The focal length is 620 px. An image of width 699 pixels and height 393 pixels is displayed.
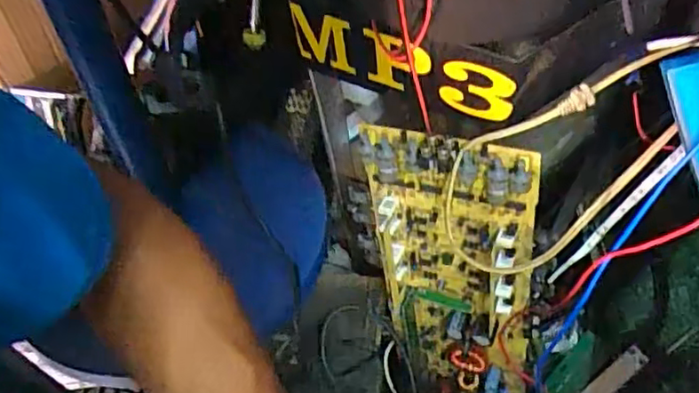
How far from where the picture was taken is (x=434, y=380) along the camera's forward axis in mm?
716

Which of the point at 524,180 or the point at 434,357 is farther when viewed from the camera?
the point at 434,357

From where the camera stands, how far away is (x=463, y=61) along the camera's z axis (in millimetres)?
412

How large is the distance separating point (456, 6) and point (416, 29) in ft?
0.093

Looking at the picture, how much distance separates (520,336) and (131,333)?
1.203 ft

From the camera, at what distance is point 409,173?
0.517 m

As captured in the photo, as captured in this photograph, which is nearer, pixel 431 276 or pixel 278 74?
pixel 431 276

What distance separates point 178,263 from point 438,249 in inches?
10.18

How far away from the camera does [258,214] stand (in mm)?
637

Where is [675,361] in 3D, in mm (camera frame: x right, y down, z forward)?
(351, 177, 637)

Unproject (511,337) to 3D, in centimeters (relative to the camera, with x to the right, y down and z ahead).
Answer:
(16.4, 14.1, 61.2)

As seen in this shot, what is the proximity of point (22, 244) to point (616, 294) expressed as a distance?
0.619 meters

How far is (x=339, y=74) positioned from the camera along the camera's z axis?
494 mm

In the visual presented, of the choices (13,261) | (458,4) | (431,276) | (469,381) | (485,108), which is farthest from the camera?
(469,381)

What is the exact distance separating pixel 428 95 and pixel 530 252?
16.7cm

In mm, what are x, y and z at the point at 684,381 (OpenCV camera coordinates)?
(353, 195, 623)

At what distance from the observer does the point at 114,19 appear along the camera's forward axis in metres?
0.491

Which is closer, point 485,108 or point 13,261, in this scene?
point 13,261

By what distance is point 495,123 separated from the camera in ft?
1.517

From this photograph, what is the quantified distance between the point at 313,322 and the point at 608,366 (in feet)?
1.066

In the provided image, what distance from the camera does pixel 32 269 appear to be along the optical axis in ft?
0.866

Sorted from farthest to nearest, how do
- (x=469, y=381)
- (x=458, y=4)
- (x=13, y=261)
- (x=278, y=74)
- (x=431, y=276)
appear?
(x=278, y=74) → (x=469, y=381) → (x=431, y=276) → (x=458, y=4) → (x=13, y=261)

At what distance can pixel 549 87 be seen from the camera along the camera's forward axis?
477 mm
